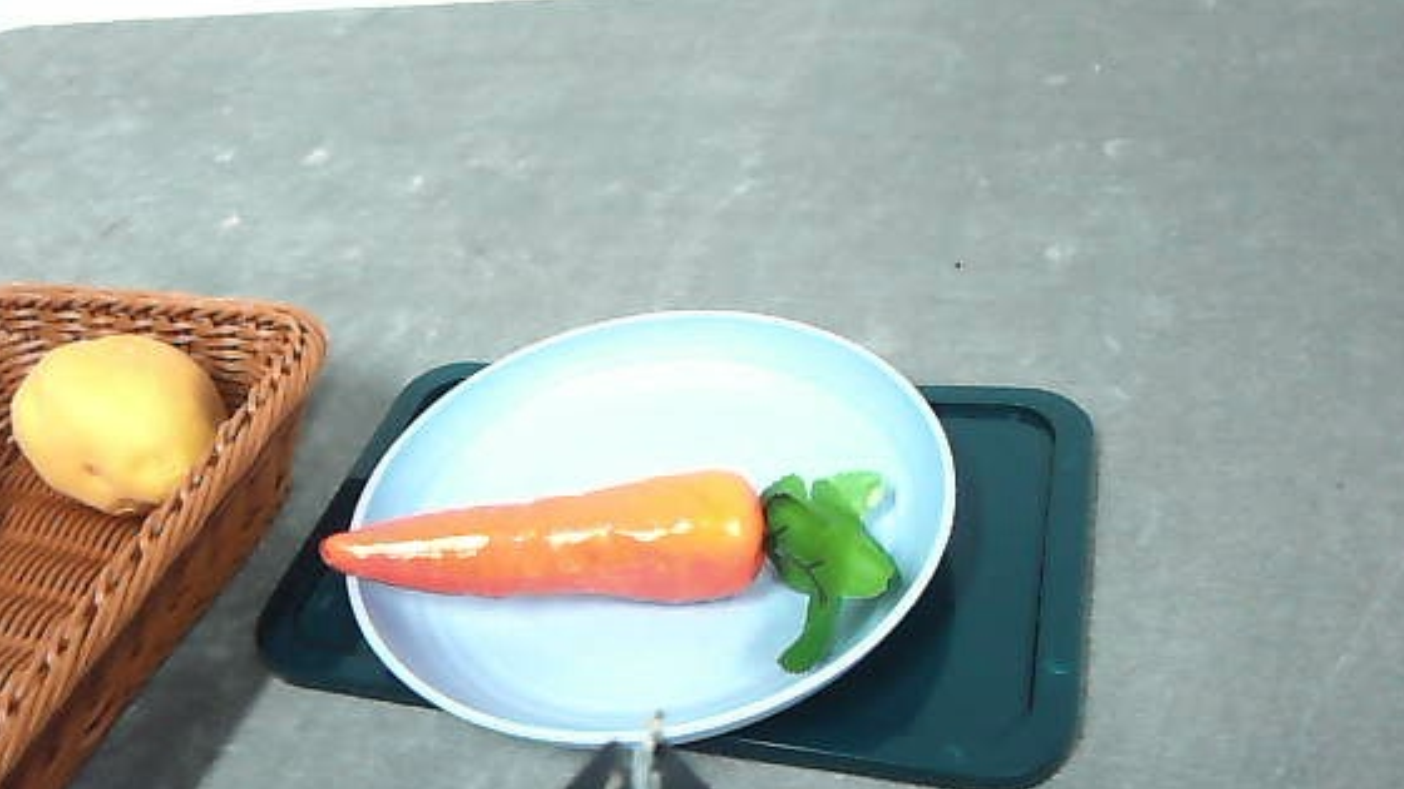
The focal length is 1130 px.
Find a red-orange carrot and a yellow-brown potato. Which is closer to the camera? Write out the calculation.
Red-orange carrot: at (552, 537), depth ≈ 34.5 cm
Yellow-brown potato: at (116, 422), depth ≈ 38.7 cm
Comparison: 34.5 < 38.7
Answer: red-orange carrot
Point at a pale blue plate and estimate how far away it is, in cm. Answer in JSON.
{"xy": [640, 407], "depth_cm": 42.8}
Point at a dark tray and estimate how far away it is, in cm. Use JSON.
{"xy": [1016, 607], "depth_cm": 34.6}
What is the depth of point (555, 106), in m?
0.649
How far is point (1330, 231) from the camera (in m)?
0.448
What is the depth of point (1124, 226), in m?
0.475
